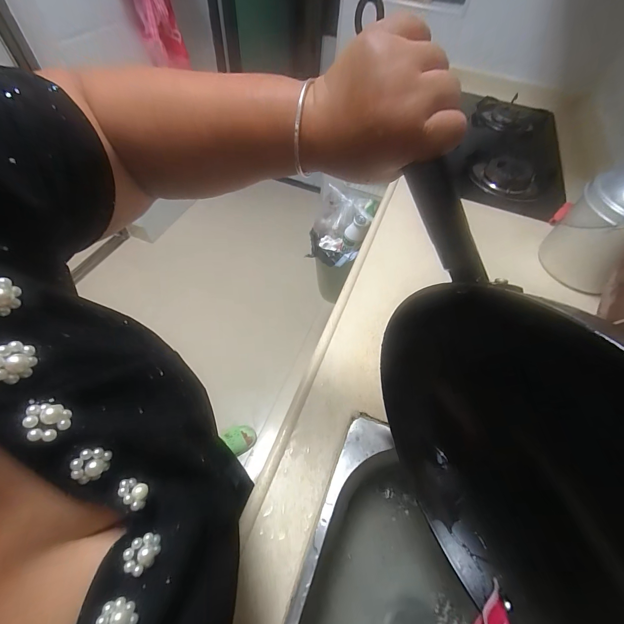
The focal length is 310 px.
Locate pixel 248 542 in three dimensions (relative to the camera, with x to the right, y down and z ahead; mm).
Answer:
(-80, 292, 394)

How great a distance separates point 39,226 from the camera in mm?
183

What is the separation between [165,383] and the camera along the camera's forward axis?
9.27 inches

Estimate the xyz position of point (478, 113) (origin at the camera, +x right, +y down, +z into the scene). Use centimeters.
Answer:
(72.1, -85.8, 134.7)

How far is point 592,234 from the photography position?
0.63m

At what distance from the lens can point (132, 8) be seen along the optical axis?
1419 millimetres

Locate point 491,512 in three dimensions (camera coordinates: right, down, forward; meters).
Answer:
(0.213, 0.238, 0.369)

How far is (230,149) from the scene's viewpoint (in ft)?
0.79

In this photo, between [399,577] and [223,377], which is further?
[223,377]

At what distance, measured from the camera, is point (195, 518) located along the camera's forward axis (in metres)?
0.21

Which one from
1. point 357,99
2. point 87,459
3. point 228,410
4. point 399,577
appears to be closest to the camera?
point 87,459

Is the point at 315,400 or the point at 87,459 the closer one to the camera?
the point at 87,459

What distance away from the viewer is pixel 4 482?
5.83 inches

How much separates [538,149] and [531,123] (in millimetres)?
103

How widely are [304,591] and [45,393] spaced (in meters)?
0.39

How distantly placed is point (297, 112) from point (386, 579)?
0.61 m

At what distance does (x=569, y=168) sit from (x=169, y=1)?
6.346 feet

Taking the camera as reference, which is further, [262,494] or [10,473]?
[262,494]

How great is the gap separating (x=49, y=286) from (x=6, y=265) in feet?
0.07

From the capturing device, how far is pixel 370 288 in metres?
0.67

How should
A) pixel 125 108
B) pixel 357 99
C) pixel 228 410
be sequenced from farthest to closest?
pixel 228 410 > pixel 125 108 > pixel 357 99

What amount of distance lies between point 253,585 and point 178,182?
44.9 centimetres

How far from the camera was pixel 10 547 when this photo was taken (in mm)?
148
